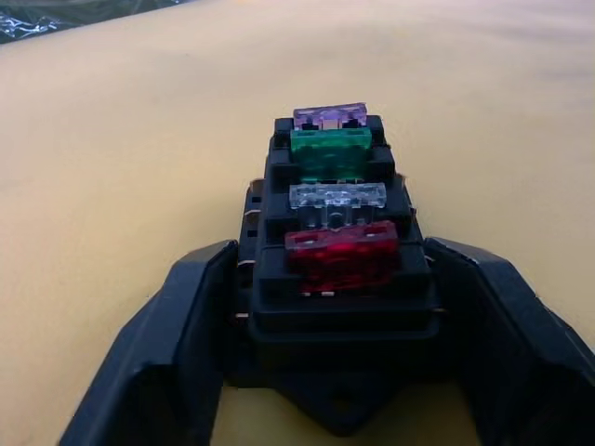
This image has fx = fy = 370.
nearer the camera, the purple fuse at (x=331, y=116) or the red fuse at (x=350, y=257):
The red fuse
camera range to the green fuse at (x=333, y=153):
10.2 centimeters
spatial distance the green fuse at (x=333, y=153) to the red fuse at (x=350, y=257):
3.8 centimeters
the red fuse at (x=350, y=257) size along longest axis:
2.2 centimeters
the red fuse at (x=350, y=257)_width:
1.2 centimeters
